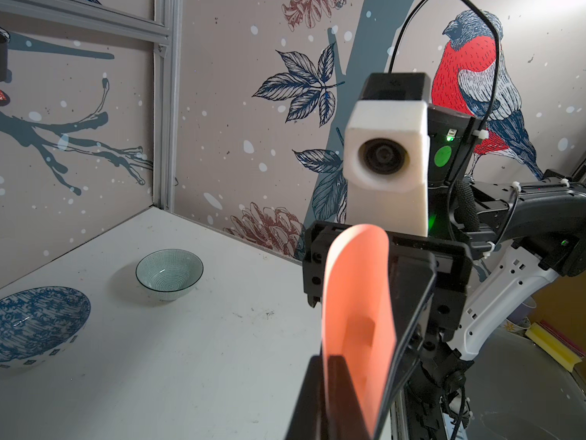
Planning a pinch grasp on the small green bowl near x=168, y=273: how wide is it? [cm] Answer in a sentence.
The small green bowl near x=168, y=273 has a width of 10 cm.
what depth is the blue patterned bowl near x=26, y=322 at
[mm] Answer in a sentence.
Relative to the camera, the blue patterned bowl near x=26, y=322 sits at a depth of 389 mm.
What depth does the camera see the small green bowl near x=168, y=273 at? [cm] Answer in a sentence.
Relative to the camera, the small green bowl near x=168, y=273 sits at a depth of 54 cm.
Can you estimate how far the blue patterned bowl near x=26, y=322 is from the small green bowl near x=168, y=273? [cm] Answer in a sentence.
The distance separating the small green bowl near x=168, y=273 and the blue patterned bowl near x=26, y=322 is roughly 20 cm.
